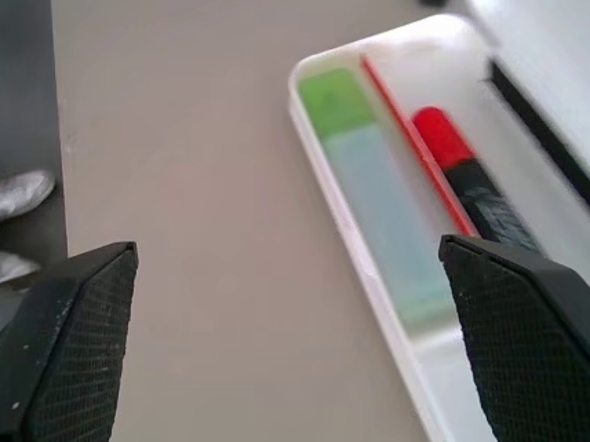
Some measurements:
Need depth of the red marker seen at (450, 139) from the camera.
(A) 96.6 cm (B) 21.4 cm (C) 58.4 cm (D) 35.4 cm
B
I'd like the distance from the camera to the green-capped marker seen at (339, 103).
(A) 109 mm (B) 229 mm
B
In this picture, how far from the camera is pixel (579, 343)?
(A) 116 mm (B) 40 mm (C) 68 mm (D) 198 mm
C
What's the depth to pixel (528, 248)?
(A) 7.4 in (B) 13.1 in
A
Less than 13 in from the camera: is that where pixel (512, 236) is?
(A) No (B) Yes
B
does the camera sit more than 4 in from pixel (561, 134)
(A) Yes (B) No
A
